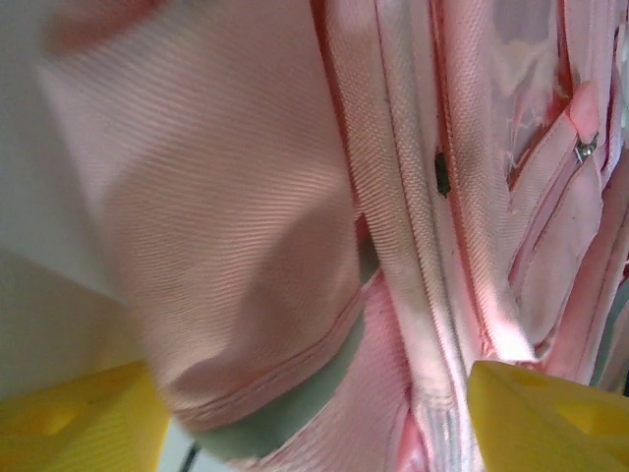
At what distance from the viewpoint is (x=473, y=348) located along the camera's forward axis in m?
0.113

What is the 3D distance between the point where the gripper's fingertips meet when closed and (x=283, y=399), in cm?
1.5

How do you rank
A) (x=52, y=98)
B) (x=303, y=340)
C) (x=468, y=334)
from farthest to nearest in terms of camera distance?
(x=468, y=334) → (x=303, y=340) → (x=52, y=98)

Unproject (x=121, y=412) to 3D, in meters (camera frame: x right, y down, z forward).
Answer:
(-0.035, 0.032, 0.070)

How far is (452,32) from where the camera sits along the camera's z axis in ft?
0.270

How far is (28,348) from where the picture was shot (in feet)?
0.241

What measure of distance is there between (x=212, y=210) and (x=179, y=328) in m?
0.023

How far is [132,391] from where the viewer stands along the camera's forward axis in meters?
0.075

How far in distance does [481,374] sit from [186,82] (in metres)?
0.085

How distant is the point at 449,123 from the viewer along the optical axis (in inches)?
3.48

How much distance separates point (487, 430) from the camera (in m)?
0.085

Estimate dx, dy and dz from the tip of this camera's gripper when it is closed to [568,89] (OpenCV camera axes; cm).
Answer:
(9.4, -9.0, 5.0)

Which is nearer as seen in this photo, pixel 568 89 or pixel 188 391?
pixel 188 391

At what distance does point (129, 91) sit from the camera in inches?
2.43

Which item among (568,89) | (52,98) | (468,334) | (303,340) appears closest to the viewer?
(52,98)

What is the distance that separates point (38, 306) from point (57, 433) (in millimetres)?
25

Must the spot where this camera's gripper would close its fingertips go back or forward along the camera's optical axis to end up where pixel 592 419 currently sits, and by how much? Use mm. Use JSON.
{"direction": "back", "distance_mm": 21}

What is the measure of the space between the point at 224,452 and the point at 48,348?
0.133 feet

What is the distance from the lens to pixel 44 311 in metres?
0.074

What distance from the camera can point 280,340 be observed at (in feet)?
0.268

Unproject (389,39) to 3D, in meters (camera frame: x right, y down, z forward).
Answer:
(0.016, -0.040, 0.078)

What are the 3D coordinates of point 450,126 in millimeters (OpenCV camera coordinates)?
(32, -26, 89)

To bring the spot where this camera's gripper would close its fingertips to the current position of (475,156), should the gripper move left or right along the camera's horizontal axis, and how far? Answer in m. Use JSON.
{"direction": "right", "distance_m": 0.037}

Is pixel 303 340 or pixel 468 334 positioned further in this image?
pixel 468 334

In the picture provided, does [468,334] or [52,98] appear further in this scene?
[468,334]

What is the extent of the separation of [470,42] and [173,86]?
0.204ft

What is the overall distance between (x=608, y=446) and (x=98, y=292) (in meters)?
0.095
